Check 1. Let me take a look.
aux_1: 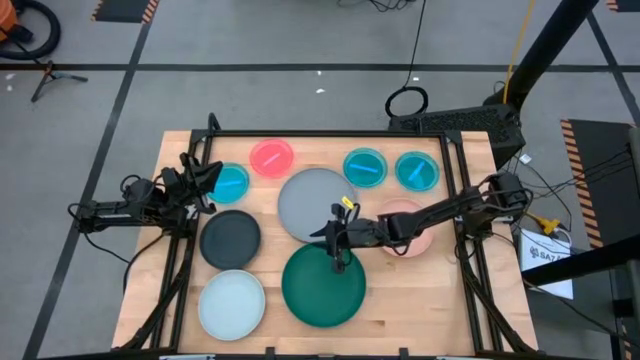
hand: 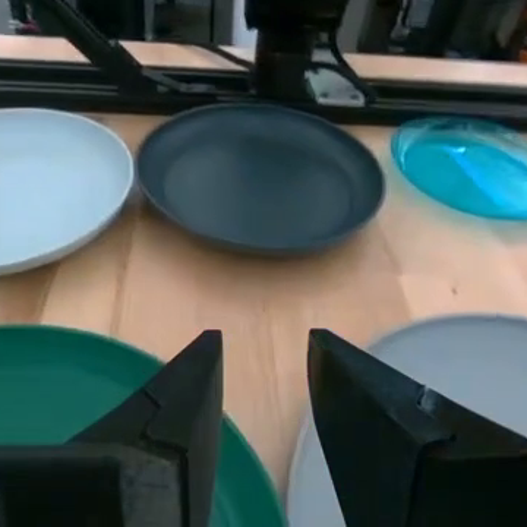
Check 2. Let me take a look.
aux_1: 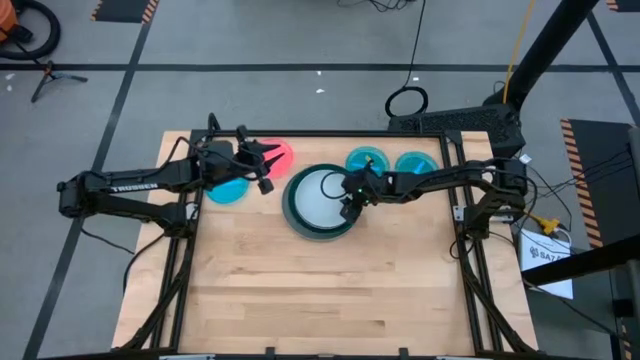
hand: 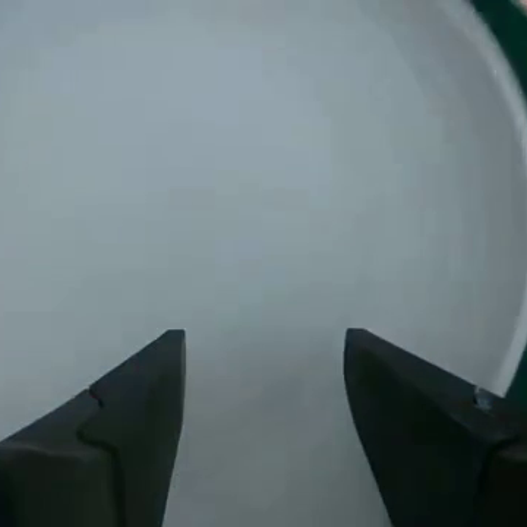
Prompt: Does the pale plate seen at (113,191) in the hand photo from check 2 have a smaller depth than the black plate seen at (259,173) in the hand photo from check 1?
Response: Yes

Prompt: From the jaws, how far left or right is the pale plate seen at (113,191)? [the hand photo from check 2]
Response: Left by 51 millimetres

